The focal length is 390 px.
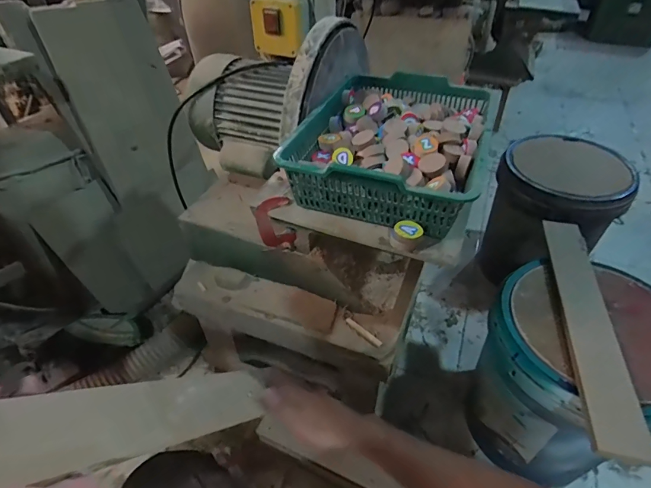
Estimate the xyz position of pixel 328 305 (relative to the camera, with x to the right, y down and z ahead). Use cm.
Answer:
(0.5, 11.3, 72.6)

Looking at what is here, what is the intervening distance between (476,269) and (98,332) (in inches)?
43.48

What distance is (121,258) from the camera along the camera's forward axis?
1095mm

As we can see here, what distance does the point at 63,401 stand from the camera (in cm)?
29.0

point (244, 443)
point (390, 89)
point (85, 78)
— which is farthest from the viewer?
point (85, 78)

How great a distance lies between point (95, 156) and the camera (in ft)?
3.39

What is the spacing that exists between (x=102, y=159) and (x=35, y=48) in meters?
0.27

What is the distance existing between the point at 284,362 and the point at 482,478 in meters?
0.63

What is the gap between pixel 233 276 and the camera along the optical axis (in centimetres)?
77.0

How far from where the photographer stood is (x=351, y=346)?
0.68 metres

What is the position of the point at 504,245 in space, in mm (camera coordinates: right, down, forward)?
(506, 4, 1109)

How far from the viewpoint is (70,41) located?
93.1 centimetres

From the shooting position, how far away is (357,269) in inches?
27.93

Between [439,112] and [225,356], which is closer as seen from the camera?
[439,112]

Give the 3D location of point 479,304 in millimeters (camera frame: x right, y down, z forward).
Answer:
(445, 173, 1133)

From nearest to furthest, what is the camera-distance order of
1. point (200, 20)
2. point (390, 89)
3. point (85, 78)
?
point (390, 89)
point (85, 78)
point (200, 20)

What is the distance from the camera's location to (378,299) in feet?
2.32

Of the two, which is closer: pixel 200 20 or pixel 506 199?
pixel 506 199

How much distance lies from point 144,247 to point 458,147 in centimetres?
94.4

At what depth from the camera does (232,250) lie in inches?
29.75

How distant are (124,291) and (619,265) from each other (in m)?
1.58

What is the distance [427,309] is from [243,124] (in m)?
0.75

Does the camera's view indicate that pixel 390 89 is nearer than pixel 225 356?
Yes
